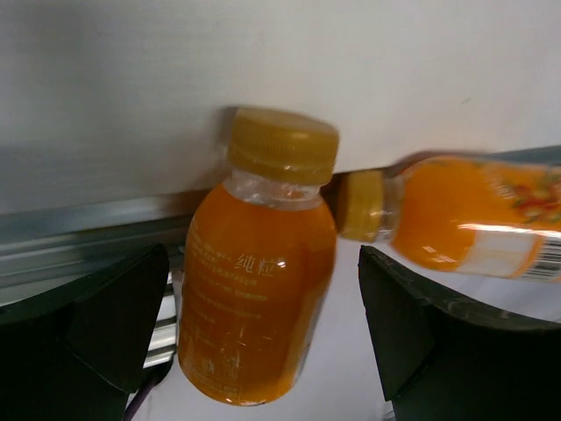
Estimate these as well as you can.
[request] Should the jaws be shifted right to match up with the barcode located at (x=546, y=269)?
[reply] Yes
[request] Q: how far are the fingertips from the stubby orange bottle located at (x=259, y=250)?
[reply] About 3.3 cm
